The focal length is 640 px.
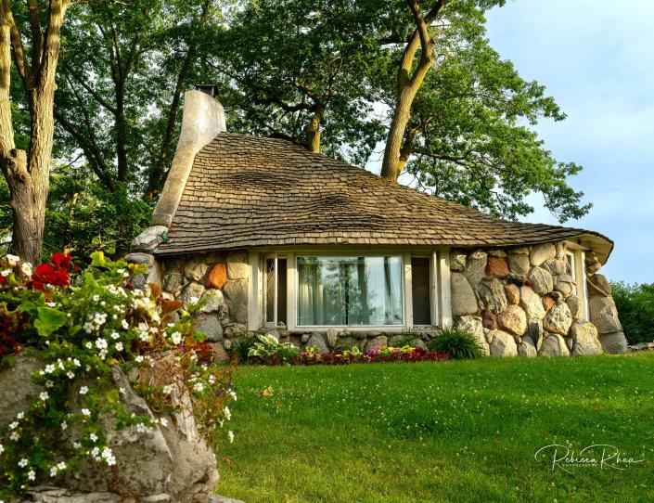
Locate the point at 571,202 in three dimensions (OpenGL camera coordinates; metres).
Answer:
(8.28, 1.65, -21.66)

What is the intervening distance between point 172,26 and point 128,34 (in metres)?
1.86

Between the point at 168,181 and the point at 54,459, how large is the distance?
11.7m

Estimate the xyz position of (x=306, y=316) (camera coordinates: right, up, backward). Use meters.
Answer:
(-0.41, -1.32, -12.91)

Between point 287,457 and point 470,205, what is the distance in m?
18.0

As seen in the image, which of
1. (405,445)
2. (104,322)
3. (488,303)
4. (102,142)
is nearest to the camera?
(104,322)

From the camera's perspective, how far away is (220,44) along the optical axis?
21844mm

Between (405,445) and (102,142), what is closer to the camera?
(405,445)

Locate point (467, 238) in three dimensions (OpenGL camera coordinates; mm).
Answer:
(2752, 246, -12586)

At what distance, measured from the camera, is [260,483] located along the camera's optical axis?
549 centimetres

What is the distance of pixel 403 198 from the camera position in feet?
47.9

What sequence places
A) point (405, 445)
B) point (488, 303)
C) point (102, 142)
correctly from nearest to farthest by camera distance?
point (405, 445), point (488, 303), point (102, 142)

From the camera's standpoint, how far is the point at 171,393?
4039mm

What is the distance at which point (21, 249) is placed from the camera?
12.6 meters

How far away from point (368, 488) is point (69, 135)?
910 inches

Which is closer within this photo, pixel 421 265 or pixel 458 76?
pixel 421 265

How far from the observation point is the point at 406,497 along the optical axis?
5.23 meters

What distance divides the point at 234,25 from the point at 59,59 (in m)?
6.02

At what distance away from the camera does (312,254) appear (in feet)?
42.3

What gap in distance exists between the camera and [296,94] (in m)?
22.8

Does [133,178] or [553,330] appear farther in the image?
[133,178]

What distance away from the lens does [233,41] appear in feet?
70.9

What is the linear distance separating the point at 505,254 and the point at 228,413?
375 inches
